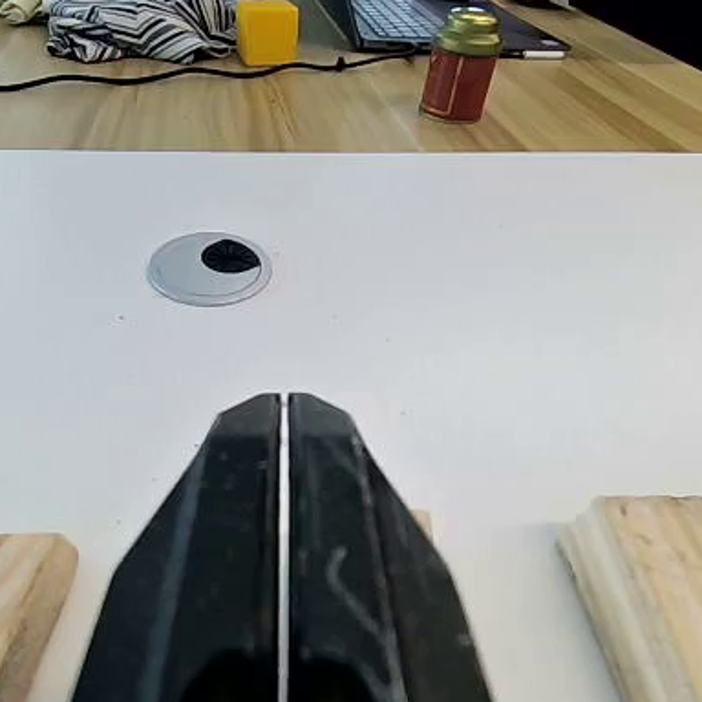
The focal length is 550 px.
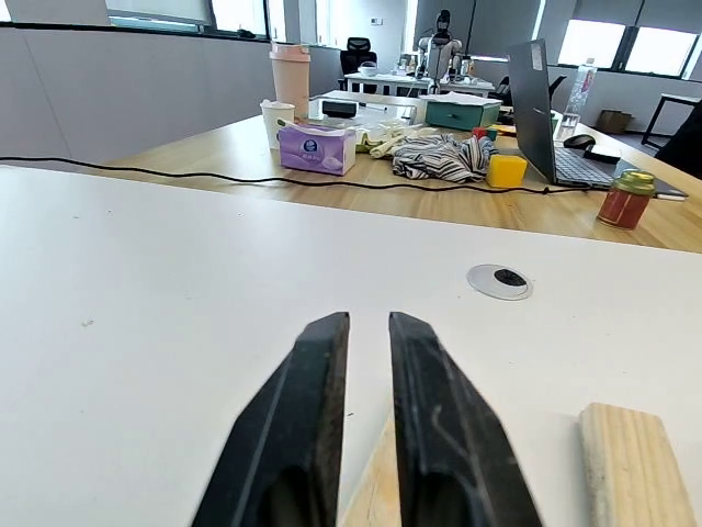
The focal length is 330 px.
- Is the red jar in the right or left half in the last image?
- right
